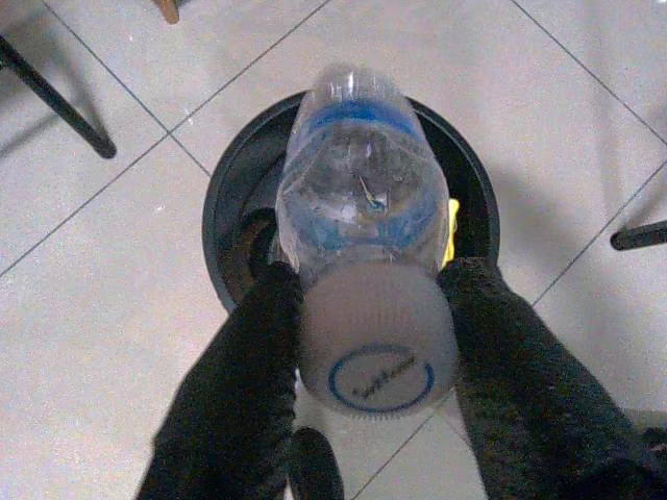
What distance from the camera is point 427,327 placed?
7.5 cm

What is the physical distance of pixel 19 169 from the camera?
0.591m

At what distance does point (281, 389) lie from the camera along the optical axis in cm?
6.9

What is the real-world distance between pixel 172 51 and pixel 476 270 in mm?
671

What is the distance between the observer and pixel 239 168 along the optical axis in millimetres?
370

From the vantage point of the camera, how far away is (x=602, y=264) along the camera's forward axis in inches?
24.83

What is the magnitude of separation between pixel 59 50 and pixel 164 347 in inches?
18.03

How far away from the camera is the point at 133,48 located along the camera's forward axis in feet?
2.024

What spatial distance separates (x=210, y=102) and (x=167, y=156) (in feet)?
0.333

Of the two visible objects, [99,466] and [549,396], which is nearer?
[549,396]

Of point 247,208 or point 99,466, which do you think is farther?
point 99,466

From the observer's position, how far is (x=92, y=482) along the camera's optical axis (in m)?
0.554

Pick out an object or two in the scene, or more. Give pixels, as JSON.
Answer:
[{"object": "clear plastic bottle", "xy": [360, 223]}]

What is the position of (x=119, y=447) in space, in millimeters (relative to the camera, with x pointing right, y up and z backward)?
(-292, -265, -561)

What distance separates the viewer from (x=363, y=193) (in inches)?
4.03

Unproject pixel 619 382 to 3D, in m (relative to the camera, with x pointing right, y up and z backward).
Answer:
(0.414, -0.195, -0.613)

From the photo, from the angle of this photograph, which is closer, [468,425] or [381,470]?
[468,425]
